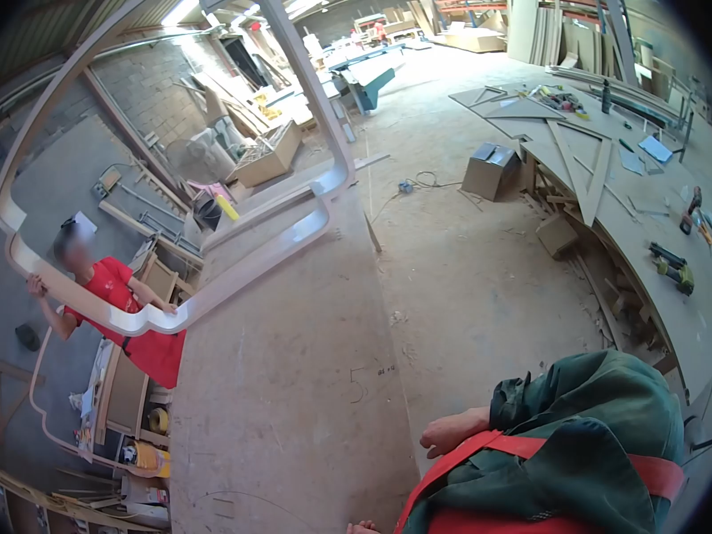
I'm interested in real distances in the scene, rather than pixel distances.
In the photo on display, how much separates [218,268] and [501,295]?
5.495 ft

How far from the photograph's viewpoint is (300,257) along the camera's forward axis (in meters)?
1.161

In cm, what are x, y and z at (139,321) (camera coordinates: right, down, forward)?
(-106.0, 25.6, 101.3)

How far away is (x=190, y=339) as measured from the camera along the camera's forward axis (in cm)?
111.2

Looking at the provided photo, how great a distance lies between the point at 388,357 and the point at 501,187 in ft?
6.401

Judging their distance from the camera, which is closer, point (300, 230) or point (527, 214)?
point (300, 230)

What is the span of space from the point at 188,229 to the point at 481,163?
3436 millimetres

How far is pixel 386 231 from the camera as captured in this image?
2.207m

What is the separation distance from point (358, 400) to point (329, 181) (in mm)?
830

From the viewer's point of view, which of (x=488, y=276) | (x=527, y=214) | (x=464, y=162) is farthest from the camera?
(x=464, y=162)

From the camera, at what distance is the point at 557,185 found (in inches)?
63.98

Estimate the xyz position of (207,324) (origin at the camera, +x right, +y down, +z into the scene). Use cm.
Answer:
(-69.9, 26.5, 114.1)

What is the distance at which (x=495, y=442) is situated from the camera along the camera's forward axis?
25.1 centimetres

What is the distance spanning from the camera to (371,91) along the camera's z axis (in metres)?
3.875

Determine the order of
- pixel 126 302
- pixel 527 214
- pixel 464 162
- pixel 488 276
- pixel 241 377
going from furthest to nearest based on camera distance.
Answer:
pixel 464 162 > pixel 527 214 > pixel 488 276 > pixel 126 302 > pixel 241 377

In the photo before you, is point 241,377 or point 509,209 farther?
point 509,209

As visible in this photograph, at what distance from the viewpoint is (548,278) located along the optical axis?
1467mm

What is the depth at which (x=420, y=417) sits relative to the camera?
1304mm

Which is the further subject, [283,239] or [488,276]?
[488,276]

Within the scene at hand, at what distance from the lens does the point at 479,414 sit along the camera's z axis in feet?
1.348

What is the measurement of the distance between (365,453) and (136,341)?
4.429 feet

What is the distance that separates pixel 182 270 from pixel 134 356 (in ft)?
6.490

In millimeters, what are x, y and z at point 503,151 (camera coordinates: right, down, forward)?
(1390, -1094, 2139)
